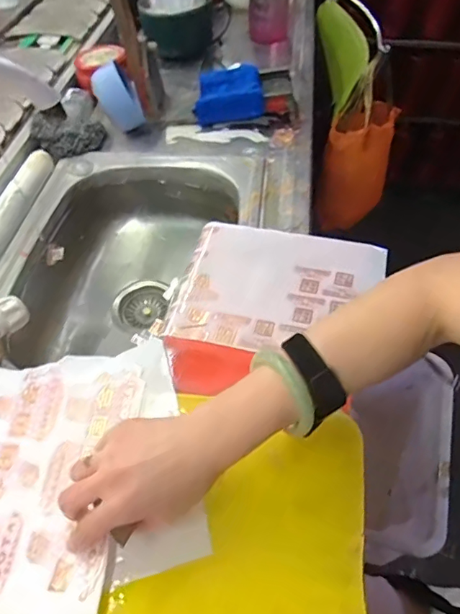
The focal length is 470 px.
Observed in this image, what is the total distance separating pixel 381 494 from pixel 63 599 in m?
0.882

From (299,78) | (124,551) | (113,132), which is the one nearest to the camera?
(124,551)

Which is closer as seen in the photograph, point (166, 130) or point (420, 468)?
point (166, 130)

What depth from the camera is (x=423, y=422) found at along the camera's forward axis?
3.426 ft

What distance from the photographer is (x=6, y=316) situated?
53.6 cm

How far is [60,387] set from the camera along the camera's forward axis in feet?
1.667

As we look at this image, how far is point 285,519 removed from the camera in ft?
1.313

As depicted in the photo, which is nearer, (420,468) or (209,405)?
(209,405)

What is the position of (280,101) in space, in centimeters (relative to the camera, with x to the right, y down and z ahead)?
(9.1, -36.8, 86.7)

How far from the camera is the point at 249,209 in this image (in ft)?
2.351

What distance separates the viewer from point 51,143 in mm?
804

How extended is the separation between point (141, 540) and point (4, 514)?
0.133m

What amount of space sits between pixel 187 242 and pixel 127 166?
17.0 cm

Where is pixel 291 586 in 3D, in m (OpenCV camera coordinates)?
(0.050, 0.225, 0.371)

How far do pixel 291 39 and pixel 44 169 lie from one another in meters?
0.665

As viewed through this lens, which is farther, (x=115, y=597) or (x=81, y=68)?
(x=81, y=68)

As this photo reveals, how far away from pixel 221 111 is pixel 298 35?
0.411 m

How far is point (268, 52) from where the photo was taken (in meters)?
1.119

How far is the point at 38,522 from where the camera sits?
1.379 feet

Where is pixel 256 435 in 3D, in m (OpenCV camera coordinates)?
(0.021, 0.099, 0.361)

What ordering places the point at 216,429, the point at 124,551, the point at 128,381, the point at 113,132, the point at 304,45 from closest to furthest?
the point at 216,429 < the point at 124,551 < the point at 128,381 < the point at 113,132 < the point at 304,45

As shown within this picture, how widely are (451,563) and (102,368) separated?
98.9cm

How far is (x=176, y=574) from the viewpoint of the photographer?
0.384 meters
